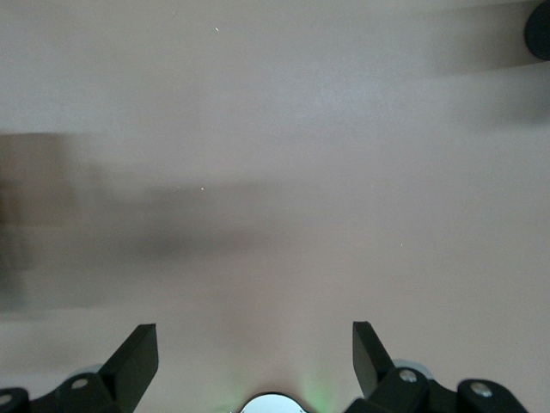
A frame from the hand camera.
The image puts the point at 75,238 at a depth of 25.6 inches.
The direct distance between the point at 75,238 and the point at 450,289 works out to 29.3 inches.
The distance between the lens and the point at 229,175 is 24.1 inches.
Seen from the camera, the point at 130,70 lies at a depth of 22.6 inches.
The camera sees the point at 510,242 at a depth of 24.4 inches.
